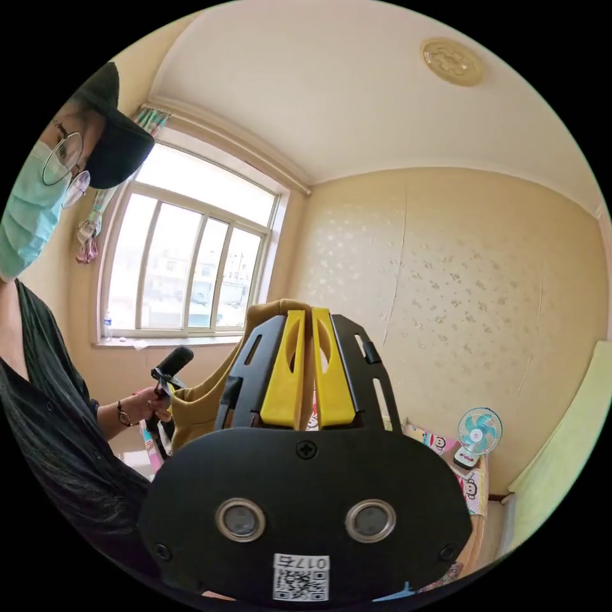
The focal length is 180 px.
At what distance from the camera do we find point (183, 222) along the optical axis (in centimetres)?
157.5

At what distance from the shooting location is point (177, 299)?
1.707 metres

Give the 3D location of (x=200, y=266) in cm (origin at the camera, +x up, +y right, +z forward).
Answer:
(54.6, -122.2, 183.5)

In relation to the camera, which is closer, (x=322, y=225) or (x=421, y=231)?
(x=421, y=231)

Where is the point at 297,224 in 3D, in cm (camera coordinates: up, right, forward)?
(126.7, -11.8, 236.9)

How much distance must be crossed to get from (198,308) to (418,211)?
2.604 m

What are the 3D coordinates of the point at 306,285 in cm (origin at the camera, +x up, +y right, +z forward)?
(35.1, 0.8, 228.8)

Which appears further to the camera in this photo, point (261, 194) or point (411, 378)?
point (261, 194)

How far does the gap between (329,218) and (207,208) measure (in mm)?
1502

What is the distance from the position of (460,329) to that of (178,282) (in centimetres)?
277.2

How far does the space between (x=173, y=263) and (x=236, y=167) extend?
139.5 centimetres

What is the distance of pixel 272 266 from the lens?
2274 mm

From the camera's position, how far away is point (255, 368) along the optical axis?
0.076 m

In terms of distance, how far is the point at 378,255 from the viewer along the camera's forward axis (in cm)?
166.1

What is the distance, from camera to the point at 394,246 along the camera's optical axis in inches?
61.13

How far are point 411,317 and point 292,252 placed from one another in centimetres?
174.3

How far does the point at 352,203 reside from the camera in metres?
1.883

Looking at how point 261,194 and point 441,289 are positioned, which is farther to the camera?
point 261,194

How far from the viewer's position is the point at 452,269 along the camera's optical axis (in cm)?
119.4

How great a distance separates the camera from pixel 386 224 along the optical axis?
160.4 cm

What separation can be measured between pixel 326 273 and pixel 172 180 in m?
2.107
